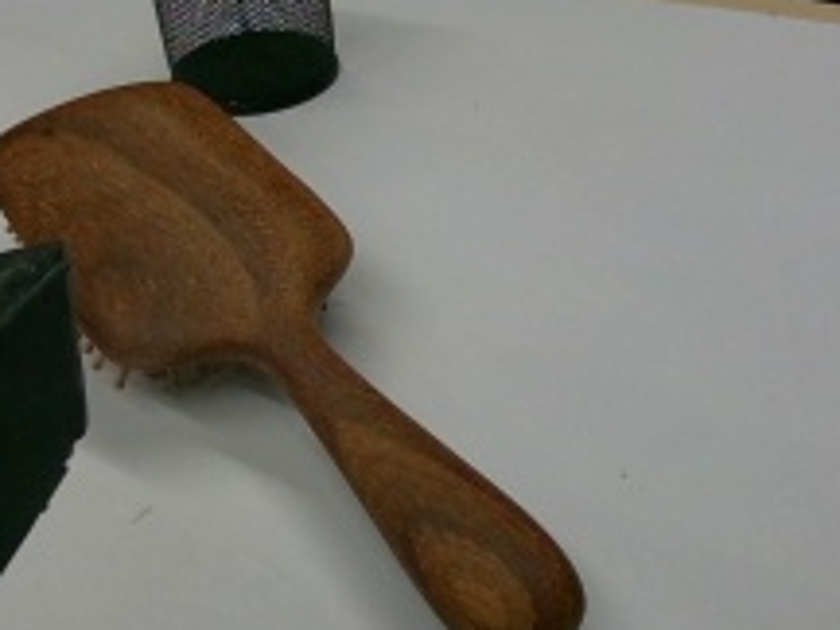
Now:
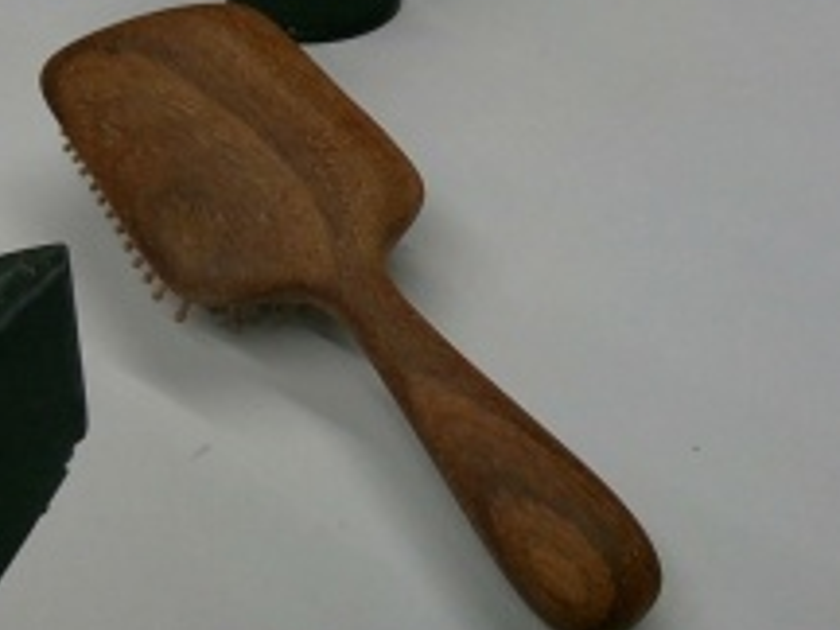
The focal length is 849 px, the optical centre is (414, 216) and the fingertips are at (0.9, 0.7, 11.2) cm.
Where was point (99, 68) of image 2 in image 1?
[36, 149]
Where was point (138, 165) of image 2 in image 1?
[73, 240]
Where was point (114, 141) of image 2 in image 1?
[50, 219]
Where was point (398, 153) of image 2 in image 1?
[325, 211]
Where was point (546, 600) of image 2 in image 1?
out of view
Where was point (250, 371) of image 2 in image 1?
[190, 432]
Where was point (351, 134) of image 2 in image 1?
[279, 195]
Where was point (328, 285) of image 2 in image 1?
[257, 342]
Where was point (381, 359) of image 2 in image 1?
[310, 409]
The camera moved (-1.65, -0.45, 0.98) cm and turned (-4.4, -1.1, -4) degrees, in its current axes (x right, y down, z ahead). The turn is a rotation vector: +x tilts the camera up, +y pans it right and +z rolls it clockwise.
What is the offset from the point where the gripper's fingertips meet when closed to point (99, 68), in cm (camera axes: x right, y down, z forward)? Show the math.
Same point in image 1: (36, 149)
Lens distortion: small
Without the rotation = (36, 149) rotated by (4.4, 1.1, 4) degrees = (59, 58)
Disparity in x = 59 − 99 = -40 px
Pixels from centre = 59 − 414 = -355 px
Depth = (focal length × move right − pixels from centre × move ahead) / disparity = (849 × (-1.65) − (-355) × 0.98) / (-40) = (-1400.85 − (-347.9)) / (-40) = -1052.95 / (-40) = 26.3 cm
Right of the camera = (x − centre x) × depth / focal length = (99 − 414) × 26.3 / 849 = -9.8 cm
Down from the camera = (y − centre y) × depth / focal length = (68 − 216) × 26.3 / 849 = -4.6 cm
Offset = (right, down, depth) − fingertips = (-9.8, -4.6, 26.3) − (0.9, 0.7, 11.2) = (-10.7, -5.3, 15.1) cm
Between the fingers? no
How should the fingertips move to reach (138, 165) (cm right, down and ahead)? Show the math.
Same point in image 1: (73, 240)
Lens distortion: small
Without the rotation = (73, 240) rotated by (4.4, 1.1, 4) degrees = (93, 152)
Disparity in x = 93 − 138 = -45 px
Pixels from centre = 93 − 414 = -321 px
Depth = (focal length × move right − pixels from centre × move ahead) / disparity = (849 × (-1.65) − (-321) × 0.98) / (-45) = (-1400.85 − (-314.58)) / (-45) = -1086.27 / (-45) = 24.1 cm
Right of the camera = (x − centre x) × depth / focal length = (138 − 414) × 24.1 / 849 = -7.8 cm
Down from the camera = (y − centre y) × depth / focal length = (165 − 216) × 24.1 / 849 = -1.4 cm
Offset = (right, down, depth) − fingertips = (-7.8, -1.4, 24.1) − (0.9, 0.7, 11.2) = (-8.7, -2.1, 12.9) cm
Between the fingers? no
